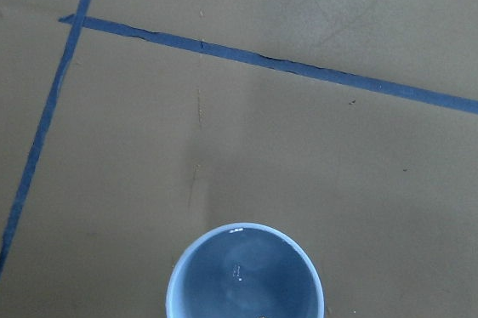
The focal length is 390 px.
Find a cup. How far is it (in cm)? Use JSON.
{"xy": [244, 296], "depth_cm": 28.0}
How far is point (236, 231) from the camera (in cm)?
20.9
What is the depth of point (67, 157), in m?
0.323
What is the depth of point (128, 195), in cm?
31.4
